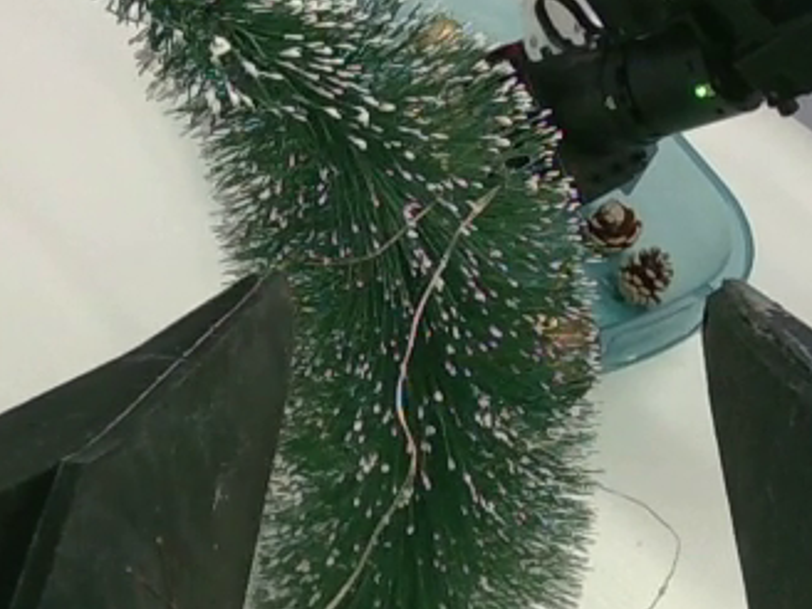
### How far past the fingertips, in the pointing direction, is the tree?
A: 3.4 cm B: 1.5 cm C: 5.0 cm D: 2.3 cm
A

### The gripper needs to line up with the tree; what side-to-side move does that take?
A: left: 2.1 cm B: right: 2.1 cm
A

